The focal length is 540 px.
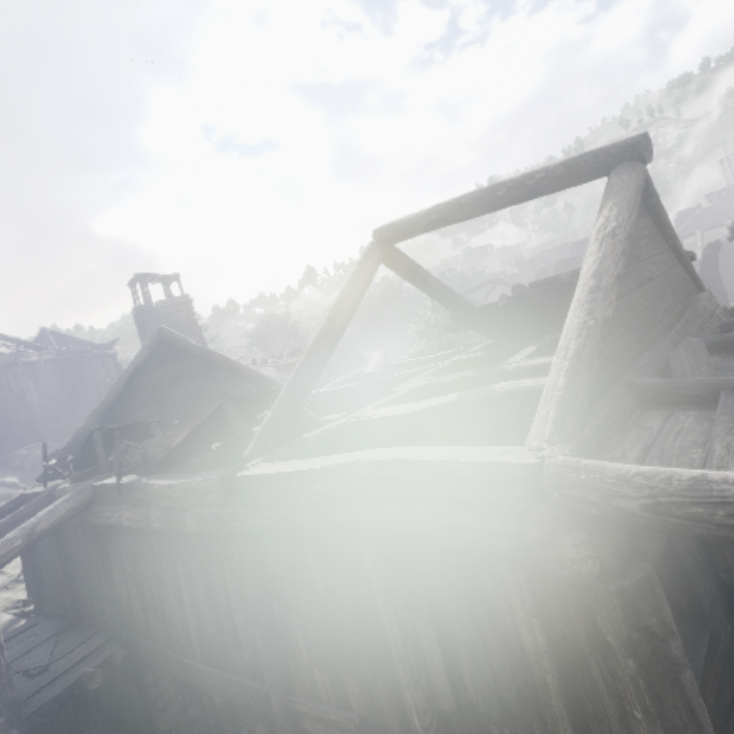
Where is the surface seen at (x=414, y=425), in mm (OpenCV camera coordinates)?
(689, 822, 7974)

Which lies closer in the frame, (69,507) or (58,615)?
(69,507)

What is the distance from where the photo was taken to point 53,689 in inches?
386

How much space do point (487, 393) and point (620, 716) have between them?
370cm

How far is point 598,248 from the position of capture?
20.7ft

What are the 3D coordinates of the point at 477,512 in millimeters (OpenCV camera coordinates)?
(951, 1248, 4838)

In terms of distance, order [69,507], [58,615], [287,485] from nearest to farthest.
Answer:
[287,485] < [69,507] < [58,615]

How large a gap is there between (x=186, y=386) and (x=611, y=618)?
15295mm

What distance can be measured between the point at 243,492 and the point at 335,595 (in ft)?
5.89

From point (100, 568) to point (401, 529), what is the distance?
779cm

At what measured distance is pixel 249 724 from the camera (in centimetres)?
817

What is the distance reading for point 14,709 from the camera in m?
9.13

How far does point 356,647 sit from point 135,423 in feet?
25.1

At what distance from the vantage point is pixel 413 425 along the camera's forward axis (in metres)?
7.99

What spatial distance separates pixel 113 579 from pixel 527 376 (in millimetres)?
8509

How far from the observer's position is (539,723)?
497 centimetres

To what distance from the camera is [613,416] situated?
17.1ft

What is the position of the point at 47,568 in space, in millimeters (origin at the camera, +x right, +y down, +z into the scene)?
(-7646, 4771, 13087)

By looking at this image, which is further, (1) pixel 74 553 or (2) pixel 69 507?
(1) pixel 74 553

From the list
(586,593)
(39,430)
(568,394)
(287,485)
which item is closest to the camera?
(586,593)

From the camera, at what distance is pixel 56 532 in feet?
39.1

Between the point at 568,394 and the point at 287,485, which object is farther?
the point at 287,485

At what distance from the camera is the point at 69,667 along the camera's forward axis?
10294mm
